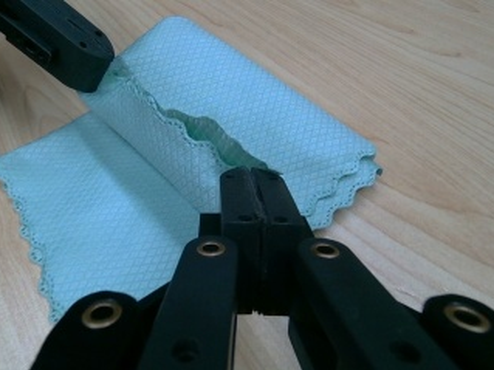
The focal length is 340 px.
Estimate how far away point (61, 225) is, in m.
0.142
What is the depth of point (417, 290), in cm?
12.3
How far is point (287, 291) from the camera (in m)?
0.077
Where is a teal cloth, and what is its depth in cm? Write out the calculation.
Position in the image: (110, 183)
Edges: (19, 211), (306, 99)
Apparent span = √((306 − 19)² + (211 − 99)²) = 308 px
Real span ≈ 13.7 cm
Distance = focal length × real span ÷ apparent span = 340 × 13.7 ÷ 308 = 15.1 cm
